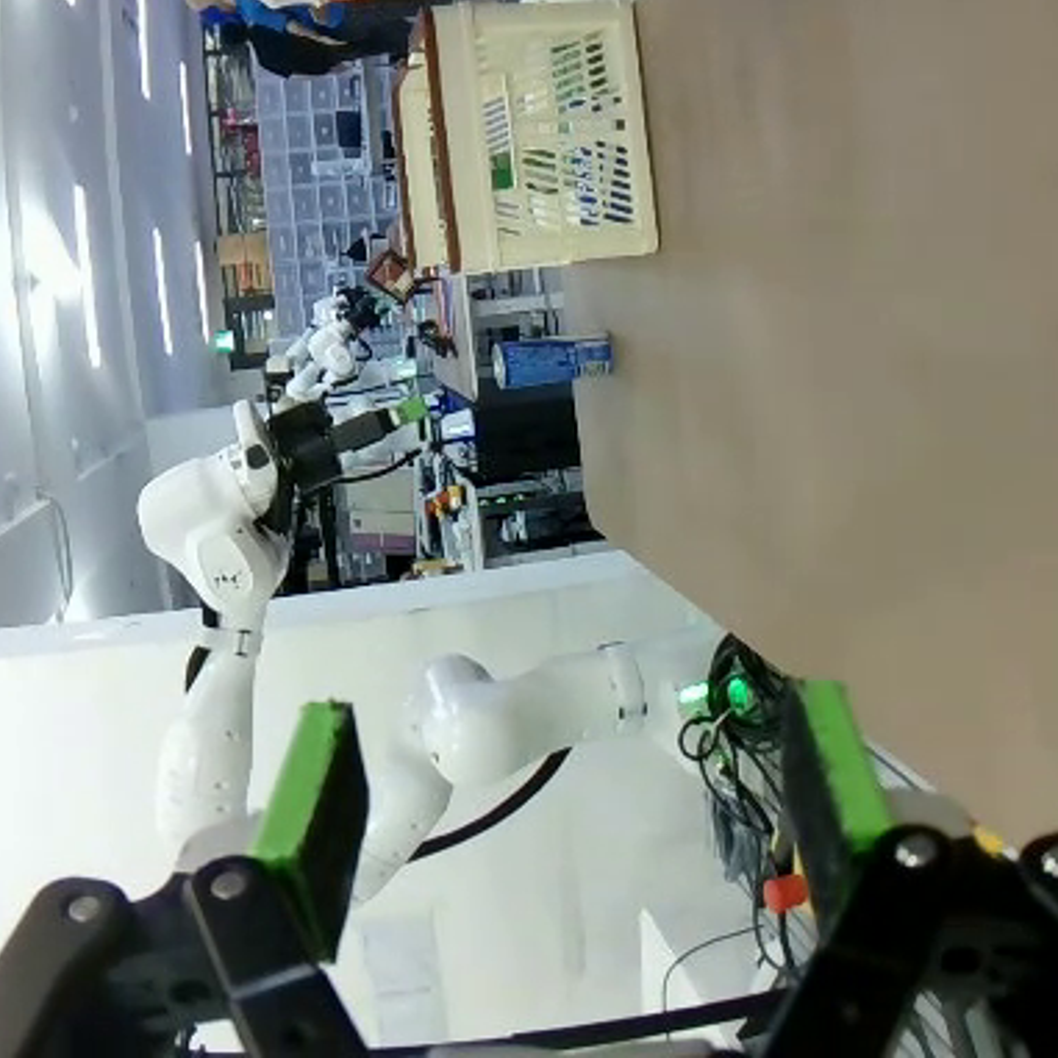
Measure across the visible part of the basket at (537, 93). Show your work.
Physical size ≈ 23.3 cm
Opposite edges: (511, 6), (540, 266)
Size in the image = √((540 − 511)² + (266 − 6)²) = 262 px
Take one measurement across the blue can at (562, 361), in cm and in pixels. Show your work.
Physical size ≈ 12.4 cm
Opposite edges: (495, 365), (611, 359)
Size in the image = √((611 − 495)² + (365 − 359)²) = 116 px
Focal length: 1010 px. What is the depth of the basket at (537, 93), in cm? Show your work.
Depth = focal length × physical size ÷ size in the image = 1010 × 23.3 ÷ 262 = 89.8 cm
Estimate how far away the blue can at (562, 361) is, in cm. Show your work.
Depth = focal length × physical size ÷ size in the image = 1010 × 12.4 ÷ 116 = 108.0 cm
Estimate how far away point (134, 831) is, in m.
1.89
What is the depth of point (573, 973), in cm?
204.8
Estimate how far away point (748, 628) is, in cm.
80.4
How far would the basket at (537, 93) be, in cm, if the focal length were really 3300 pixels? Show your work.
Depth = focal length × physical size ÷ size in the image = 3300 × 23.3 ÷ 262 = 293.5 cm
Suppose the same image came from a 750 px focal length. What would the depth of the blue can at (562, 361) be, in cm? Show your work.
Depth = focal length × physical size ÷ size in the image = 750 × 12.4 ÷ 116 = 80.2 cm
